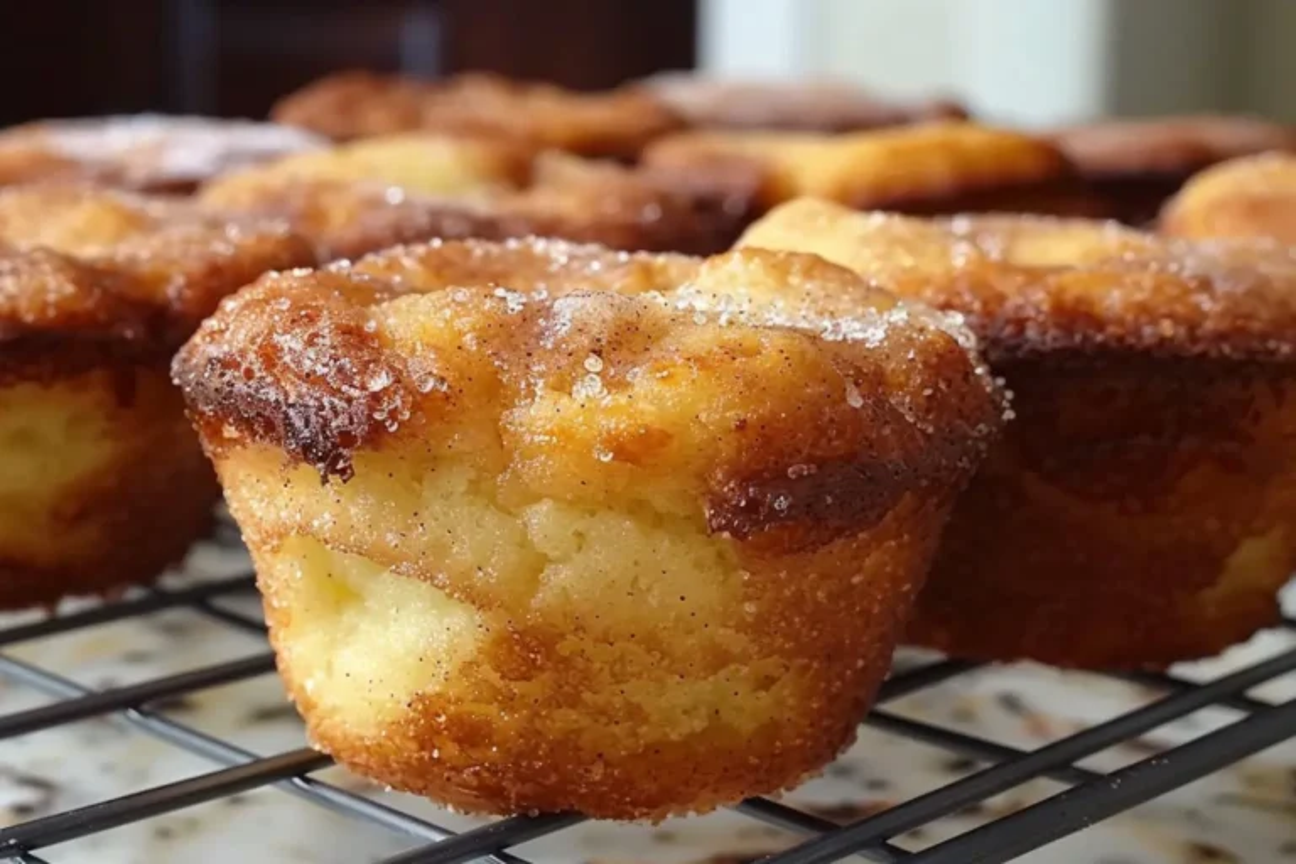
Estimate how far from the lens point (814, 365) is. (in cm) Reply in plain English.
22.3 cm.
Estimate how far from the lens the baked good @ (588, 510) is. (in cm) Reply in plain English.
22.0 cm.
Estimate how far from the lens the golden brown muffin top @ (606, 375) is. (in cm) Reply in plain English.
22.0 cm.
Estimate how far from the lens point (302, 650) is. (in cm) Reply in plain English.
24.0 cm.
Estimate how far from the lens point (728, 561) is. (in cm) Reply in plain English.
22.3 cm.
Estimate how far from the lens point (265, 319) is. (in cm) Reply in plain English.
23.0 cm.
